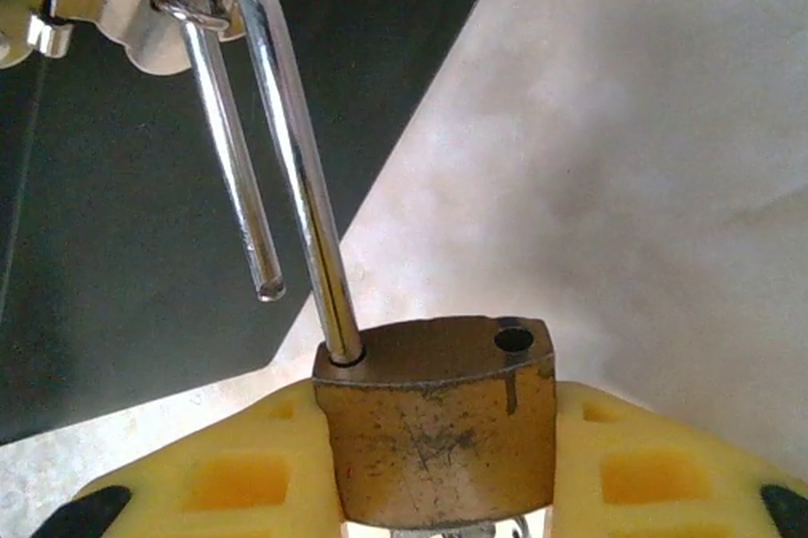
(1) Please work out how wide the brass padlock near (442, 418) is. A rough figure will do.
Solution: About 3cm.
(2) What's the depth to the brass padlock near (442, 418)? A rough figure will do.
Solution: About 8cm.
